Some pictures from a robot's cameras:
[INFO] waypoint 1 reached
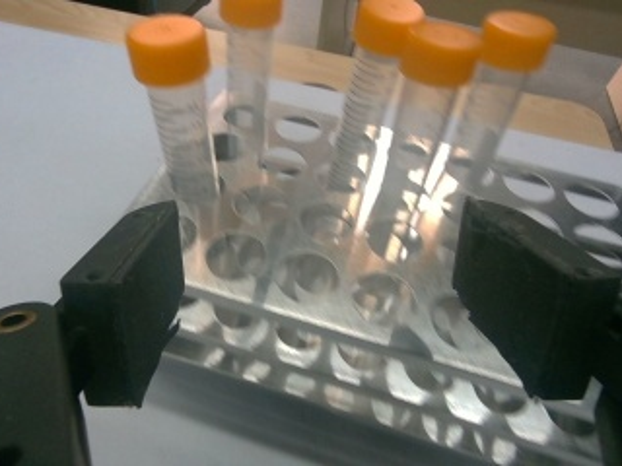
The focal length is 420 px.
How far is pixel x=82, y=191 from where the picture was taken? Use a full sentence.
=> The z-distance from the camera to pixel x=82, y=191 is 23.7 centimeters.
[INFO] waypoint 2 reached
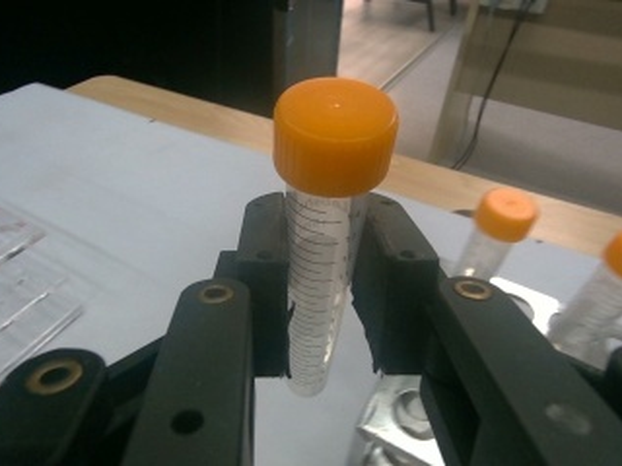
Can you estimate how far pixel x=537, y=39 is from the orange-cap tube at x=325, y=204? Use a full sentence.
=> Pixel x=537, y=39 lies at a distance from the orange-cap tube at x=325, y=204 of about 141.1 centimeters.
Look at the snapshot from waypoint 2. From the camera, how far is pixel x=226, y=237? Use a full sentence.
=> Looking through the camera, pixel x=226, y=237 is about 32.6 centimeters away.
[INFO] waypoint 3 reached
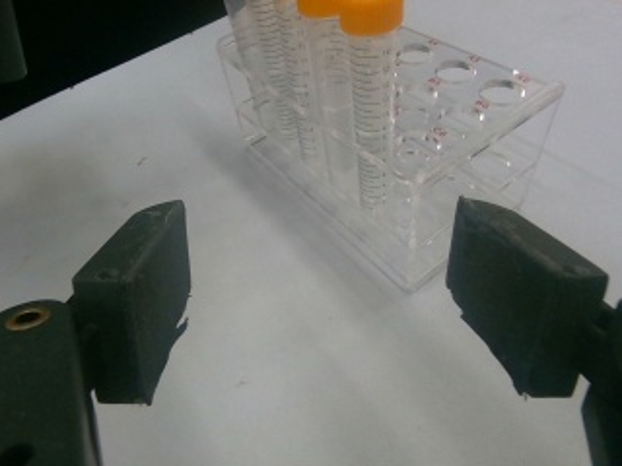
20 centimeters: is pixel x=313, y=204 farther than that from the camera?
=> yes
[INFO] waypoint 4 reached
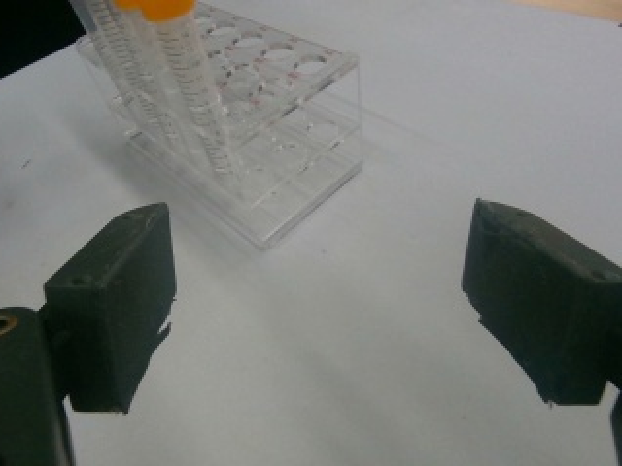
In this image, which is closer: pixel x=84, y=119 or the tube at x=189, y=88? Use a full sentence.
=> Of pixel x=84, y=119 and the tube at x=189, y=88, the lower depth value goes to the tube at x=189, y=88.
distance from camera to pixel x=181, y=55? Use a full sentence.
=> In this image, the depth of pixel x=181, y=55 is roughly 16.9 centimeters.
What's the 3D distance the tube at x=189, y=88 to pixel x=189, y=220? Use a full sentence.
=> A straight line from the tube at x=189, y=88 to pixel x=189, y=220 would be 8.5 centimeters long.
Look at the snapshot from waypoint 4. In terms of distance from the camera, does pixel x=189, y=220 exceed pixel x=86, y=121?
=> no
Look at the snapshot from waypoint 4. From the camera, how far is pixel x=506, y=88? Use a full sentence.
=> The distance from the camera to pixel x=506, y=88 comes out to 28.3 centimeters.
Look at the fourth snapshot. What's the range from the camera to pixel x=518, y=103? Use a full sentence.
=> The distance from the camera to pixel x=518, y=103 is 27.2 centimeters.
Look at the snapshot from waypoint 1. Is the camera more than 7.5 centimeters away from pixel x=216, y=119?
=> yes
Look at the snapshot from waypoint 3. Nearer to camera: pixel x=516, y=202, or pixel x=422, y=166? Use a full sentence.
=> Between pixel x=516, y=202 and pixel x=422, y=166, the one more in the foreground is pixel x=422, y=166.
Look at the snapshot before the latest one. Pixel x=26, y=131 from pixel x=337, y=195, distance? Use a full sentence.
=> The direct distance between pixel x=26, y=131 and pixel x=337, y=195 works out to 28.1 centimeters.
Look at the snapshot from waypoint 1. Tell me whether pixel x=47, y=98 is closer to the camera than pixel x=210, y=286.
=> no
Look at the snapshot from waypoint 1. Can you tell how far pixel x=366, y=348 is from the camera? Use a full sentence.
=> Seen from the camera, pixel x=366, y=348 lies at a depth of 11.8 centimeters.
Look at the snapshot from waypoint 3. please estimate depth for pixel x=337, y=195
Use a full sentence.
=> The estimated depth of pixel x=337, y=195 from the camera is 21.7 centimeters.
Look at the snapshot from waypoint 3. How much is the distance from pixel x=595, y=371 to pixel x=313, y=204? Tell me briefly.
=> Straight-line distance, pixel x=595, y=371 to pixel x=313, y=204: 18.3 centimeters.
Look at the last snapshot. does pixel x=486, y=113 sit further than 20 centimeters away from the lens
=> yes
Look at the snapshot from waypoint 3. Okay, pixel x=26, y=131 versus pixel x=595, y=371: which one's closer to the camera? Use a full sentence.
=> Of the two, pixel x=26, y=131 and pixel x=595, y=371, the one nearest the camera is pixel x=595, y=371.
